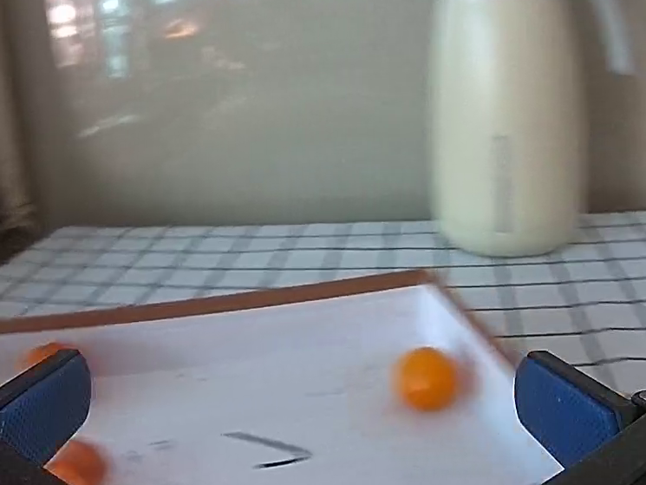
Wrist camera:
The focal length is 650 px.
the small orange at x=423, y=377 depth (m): 0.327
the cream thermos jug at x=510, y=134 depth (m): 0.501
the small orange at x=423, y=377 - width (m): 0.034
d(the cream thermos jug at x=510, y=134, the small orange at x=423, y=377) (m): 0.248
